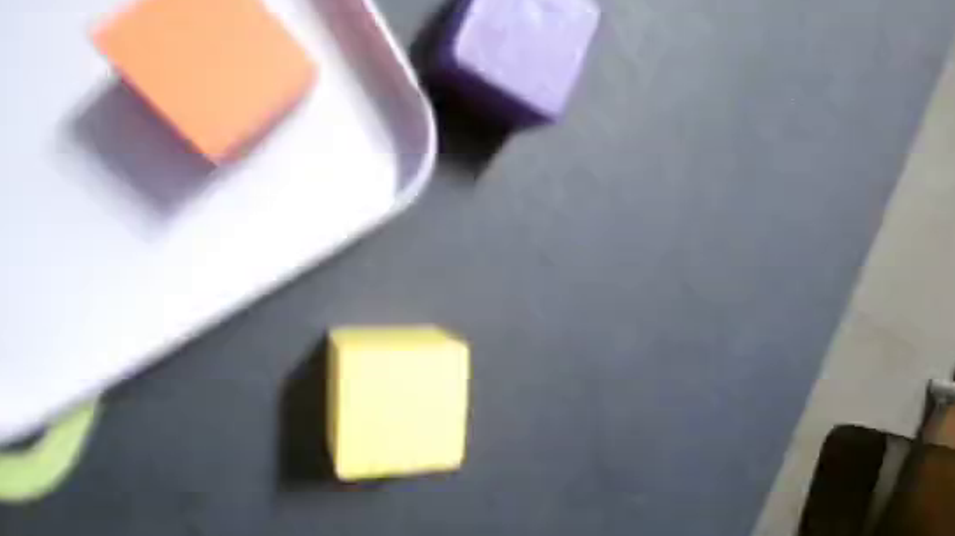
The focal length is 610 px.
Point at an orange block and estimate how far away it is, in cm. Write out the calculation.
Pixel: (207, 52)
Opposite edges: (150, 106), (265, 5)
Apparent size = √((265 − 150)² + (106 − 5)²) = 153 px
Physical size ≈ 2.2 cm
Distance from the camera = focal length × physical size ÷ apparent size = 610 × 2.2 ÷ 153 = 8.8 cm
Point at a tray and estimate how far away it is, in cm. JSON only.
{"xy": [178, 253], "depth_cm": 11.3}
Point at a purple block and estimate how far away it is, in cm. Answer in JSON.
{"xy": [522, 29], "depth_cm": 10.9}
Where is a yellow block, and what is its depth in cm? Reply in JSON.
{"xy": [397, 401], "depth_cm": 11.2}
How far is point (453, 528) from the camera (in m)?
0.148
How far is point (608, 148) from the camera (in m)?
0.141
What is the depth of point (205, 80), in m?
0.088
